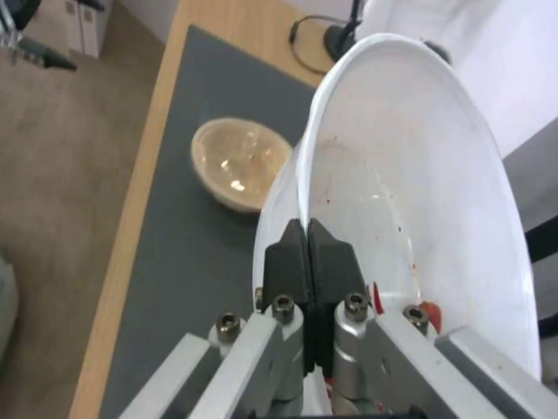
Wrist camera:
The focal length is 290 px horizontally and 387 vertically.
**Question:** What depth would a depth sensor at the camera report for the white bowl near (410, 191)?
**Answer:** 251 mm.

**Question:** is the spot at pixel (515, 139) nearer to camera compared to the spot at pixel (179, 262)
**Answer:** No.

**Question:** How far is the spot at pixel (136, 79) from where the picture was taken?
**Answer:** 1503 mm.

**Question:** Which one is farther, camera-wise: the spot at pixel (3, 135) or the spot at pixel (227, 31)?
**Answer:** The spot at pixel (3, 135).

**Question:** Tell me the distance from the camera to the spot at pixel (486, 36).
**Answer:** 659 mm.

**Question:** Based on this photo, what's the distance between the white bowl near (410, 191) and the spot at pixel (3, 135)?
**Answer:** 1553 mm.

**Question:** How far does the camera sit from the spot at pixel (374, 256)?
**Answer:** 238 mm.

